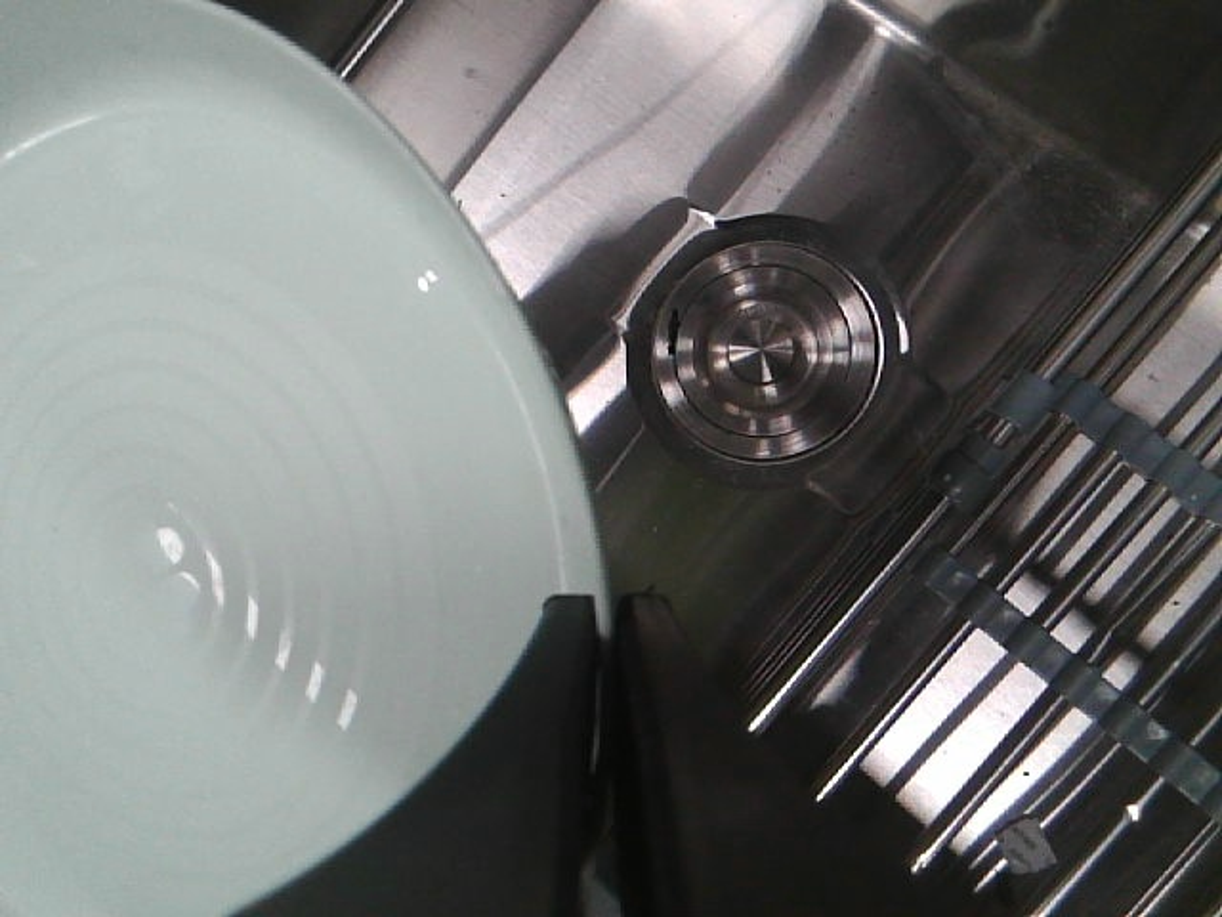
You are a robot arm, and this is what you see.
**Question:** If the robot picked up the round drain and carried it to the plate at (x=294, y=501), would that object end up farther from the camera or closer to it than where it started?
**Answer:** Closer

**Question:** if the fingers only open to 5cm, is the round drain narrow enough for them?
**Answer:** No

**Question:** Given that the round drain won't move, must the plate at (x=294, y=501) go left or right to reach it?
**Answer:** Right

